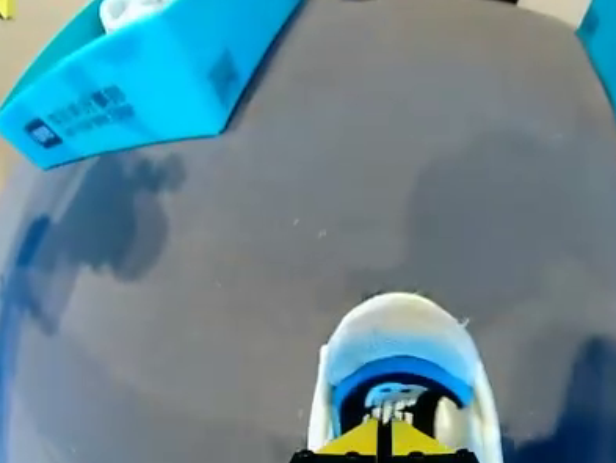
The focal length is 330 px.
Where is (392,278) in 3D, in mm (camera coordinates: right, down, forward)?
(55, 31, 210)

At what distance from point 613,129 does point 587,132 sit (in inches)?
1.93

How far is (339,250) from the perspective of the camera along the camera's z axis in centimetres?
22.6

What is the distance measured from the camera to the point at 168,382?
0.702 ft

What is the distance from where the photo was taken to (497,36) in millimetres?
312

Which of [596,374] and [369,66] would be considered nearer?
[596,374]

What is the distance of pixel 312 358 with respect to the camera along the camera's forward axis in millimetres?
199

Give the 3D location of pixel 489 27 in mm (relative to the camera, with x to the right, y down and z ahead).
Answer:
(206, -281, 322)

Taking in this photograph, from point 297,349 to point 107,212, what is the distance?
0.816 ft

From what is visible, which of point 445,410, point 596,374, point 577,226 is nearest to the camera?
point 445,410

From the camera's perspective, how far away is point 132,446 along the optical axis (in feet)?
0.653

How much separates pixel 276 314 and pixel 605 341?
24.2 centimetres

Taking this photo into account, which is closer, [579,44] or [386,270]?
[386,270]

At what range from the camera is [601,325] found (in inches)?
6.33

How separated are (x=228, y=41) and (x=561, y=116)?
1.067 ft

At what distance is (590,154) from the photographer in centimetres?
22.1

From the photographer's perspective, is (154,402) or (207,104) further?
(207,104)

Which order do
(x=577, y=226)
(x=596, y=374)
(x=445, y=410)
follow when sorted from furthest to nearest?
(x=577, y=226)
(x=596, y=374)
(x=445, y=410)

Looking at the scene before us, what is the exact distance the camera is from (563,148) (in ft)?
0.748

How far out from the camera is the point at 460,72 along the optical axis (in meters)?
0.285

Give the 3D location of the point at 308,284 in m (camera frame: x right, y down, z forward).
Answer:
(0.000, 0.035, 0.220)

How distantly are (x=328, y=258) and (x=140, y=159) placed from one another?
0.241 metres

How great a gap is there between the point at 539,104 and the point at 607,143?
0.269 feet
